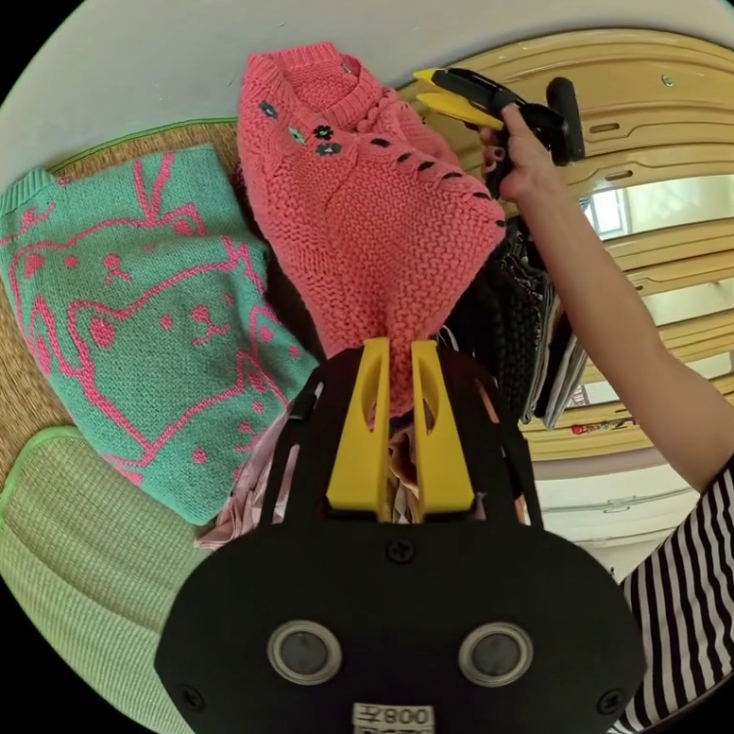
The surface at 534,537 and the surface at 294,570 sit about 0.053 metres from each other.
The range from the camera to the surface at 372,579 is 0.045 metres.
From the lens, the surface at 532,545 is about 0.044 metres away.
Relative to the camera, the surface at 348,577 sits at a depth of 0.045 metres.
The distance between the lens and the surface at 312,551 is 0.050 metres.
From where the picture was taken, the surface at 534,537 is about 0.045 metres away.
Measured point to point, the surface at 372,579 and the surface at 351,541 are 0.010 metres apart.
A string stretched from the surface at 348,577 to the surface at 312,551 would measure 0.010 metres.
